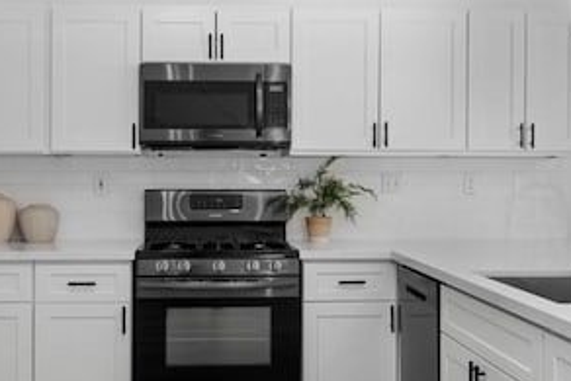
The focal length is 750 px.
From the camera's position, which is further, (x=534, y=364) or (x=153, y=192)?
(x=153, y=192)

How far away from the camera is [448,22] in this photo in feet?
12.9

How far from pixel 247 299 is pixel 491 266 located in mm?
1128

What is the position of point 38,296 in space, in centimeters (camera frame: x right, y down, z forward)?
(-117, 50, 346)

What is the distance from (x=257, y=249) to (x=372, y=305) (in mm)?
626

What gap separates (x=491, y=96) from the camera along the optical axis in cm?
395

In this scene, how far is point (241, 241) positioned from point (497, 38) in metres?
1.72

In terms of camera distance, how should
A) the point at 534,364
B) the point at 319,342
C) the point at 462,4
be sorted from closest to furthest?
the point at 534,364
the point at 319,342
the point at 462,4

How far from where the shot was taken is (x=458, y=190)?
170 inches

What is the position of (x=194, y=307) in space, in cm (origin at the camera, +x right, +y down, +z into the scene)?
(-43, 55, 348)

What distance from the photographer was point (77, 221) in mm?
4097

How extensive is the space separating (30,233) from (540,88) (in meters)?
2.80

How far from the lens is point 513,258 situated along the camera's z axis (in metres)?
3.31

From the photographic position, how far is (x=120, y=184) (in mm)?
4109

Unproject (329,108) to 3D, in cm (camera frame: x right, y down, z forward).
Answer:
(22, -43, 387)

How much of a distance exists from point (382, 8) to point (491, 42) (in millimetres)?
593

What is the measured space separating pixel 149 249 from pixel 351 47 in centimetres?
146

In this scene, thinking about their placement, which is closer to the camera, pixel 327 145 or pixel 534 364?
pixel 534 364

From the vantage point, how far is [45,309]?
3.47m

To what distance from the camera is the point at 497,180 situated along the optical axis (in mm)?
4351

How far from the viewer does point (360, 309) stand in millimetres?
3636

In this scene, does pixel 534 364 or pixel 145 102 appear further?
pixel 145 102

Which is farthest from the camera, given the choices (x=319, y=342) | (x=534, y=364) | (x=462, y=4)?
(x=462, y=4)
